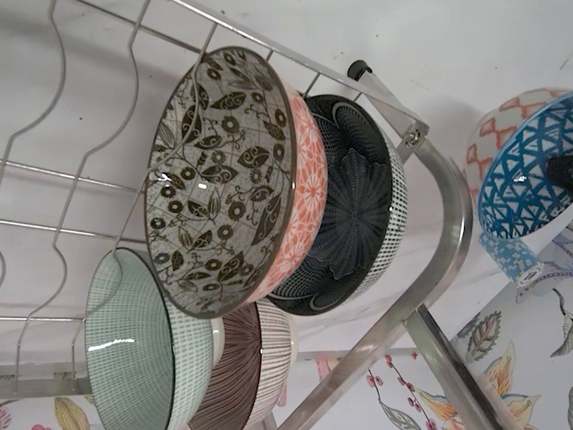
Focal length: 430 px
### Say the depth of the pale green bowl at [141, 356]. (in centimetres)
around 29.5 cm

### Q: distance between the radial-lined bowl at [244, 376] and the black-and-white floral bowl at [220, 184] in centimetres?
around 10.9 cm

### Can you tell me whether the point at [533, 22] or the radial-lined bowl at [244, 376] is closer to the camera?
the radial-lined bowl at [244, 376]

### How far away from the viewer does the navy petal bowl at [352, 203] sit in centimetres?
around 27.0 cm

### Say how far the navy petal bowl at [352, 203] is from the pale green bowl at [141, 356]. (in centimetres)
around 17.3 cm

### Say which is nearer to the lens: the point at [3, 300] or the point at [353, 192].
the point at [353, 192]

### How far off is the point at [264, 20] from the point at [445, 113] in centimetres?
around 19.7 cm

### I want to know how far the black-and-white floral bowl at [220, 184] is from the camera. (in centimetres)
around 25.1 cm

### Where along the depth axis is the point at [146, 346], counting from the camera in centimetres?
around 29.5 cm

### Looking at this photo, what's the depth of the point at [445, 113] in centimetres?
around 38.0 cm

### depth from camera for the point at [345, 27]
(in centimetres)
around 28.8 cm

